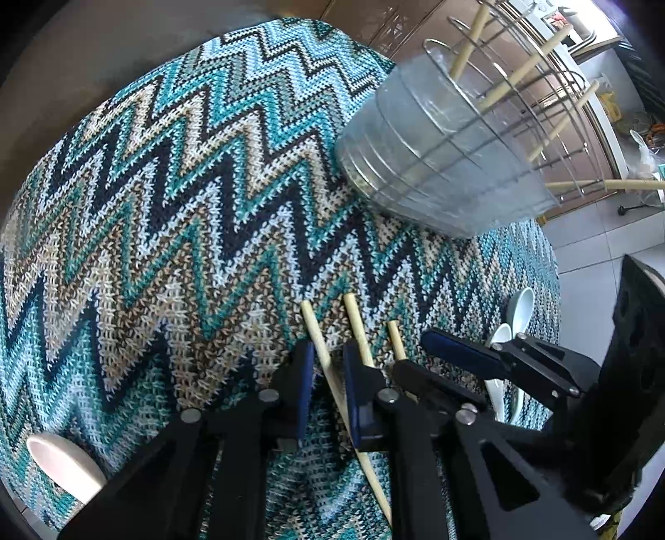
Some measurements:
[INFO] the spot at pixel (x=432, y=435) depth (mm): 61
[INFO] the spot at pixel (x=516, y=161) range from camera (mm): 84
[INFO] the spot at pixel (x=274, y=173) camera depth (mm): 127
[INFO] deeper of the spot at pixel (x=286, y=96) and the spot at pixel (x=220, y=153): spot at pixel (x=286, y=96)
